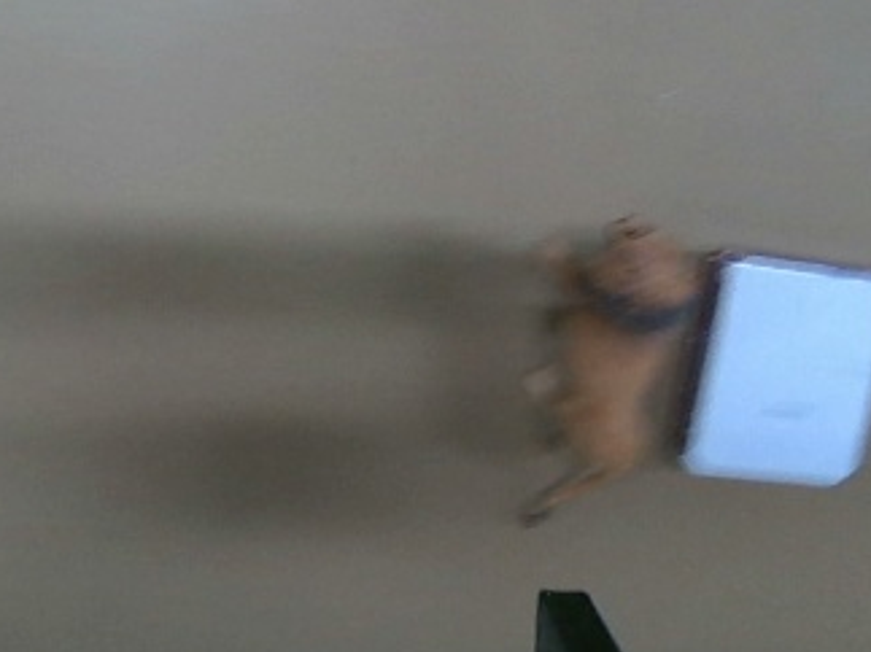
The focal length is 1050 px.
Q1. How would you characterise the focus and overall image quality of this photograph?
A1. The image is noticeably blurred and low in detail, with soft edges throughout.

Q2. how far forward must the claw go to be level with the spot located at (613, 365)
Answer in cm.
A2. 20.1 centimetres

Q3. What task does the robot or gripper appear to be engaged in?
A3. The gripper appears to be moving above a surface that holds a few objects, possibly to handle one of them.

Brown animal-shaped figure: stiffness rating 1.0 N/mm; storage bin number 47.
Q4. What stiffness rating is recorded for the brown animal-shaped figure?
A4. 1.0 N/mm

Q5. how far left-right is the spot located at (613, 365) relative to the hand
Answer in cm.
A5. 12.1 centimetres right

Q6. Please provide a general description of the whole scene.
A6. A brown, animal-shaped figure with a dark band around its neck lies on a plain greyish-brown surface. Directly to its right is a pale, rectangular object with rounded corners and a dark left edge. Soft shadows extend across the left side, and a dark tip protrudes into view at the bottom.

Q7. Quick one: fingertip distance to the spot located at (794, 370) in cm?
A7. 32.1 centimetres

